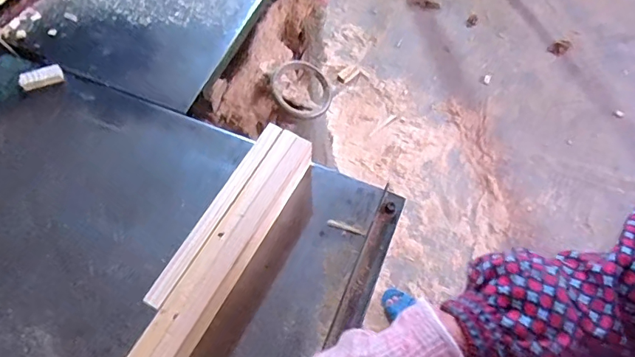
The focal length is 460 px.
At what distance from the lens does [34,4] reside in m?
0.665

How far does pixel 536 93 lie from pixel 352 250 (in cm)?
127.1

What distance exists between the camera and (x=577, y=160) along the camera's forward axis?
4.684ft

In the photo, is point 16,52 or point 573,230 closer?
point 16,52

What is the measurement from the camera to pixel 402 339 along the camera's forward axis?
0.306 m

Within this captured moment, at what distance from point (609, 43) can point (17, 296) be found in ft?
5.991

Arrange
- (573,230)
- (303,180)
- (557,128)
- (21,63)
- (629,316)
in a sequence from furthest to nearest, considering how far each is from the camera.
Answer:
(557,128)
(573,230)
(21,63)
(303,180)
(629,316)

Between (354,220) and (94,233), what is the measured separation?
29.0 cm

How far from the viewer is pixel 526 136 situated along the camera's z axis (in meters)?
1.462

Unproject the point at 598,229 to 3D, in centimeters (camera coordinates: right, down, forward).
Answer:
(80.5, 14.5, 133.1)

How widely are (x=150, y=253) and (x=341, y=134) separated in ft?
3.346

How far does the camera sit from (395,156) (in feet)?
4.731

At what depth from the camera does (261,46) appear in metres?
0.728

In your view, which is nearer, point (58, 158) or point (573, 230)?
point (58, 158)

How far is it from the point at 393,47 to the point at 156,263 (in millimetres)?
1310

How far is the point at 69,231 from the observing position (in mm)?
517

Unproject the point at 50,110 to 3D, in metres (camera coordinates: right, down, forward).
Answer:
(-0.341, -0.087, 0.593)

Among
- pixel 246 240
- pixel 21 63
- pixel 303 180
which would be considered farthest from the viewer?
pixel 21 63

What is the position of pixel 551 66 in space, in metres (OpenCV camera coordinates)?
(0.796, -0.384, 1.582)

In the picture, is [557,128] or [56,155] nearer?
[56,155]

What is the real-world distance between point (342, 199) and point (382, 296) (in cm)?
76.4

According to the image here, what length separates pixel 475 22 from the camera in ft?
5.389

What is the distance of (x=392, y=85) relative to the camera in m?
1.540
